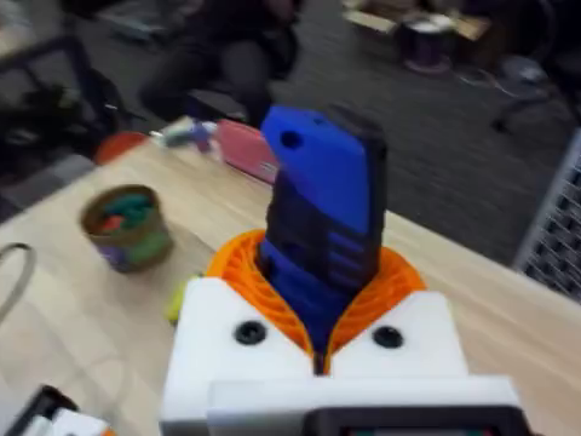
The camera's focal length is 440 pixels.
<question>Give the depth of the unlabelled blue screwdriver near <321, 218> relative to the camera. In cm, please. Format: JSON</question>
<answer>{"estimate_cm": 16.3}</answer>
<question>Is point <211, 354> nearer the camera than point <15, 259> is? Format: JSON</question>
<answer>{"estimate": true}</answer>
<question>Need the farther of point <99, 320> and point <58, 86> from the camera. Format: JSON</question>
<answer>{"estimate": "point <58, 86>"}</answer>
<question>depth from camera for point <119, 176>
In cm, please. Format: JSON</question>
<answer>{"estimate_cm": 101.7}</answer>
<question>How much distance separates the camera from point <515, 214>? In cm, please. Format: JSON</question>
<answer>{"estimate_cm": 205.1}</answer>
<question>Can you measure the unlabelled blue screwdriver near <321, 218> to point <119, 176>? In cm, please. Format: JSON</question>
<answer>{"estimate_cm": 94.6}</answer>
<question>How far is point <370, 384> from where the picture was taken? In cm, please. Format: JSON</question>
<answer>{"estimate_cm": 11.3}</answer>
